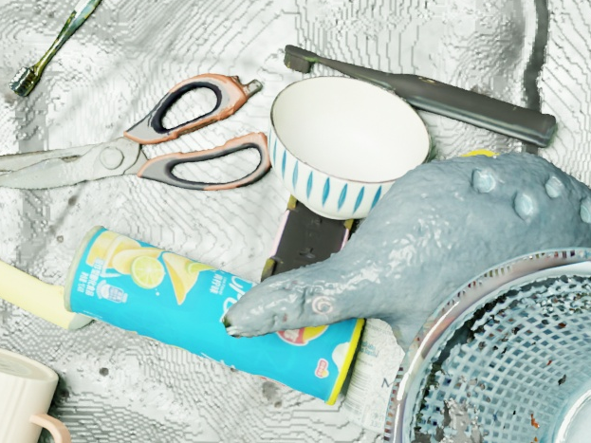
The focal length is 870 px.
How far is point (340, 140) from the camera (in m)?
0.604
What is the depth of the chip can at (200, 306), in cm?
65.3
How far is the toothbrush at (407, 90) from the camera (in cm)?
66.4
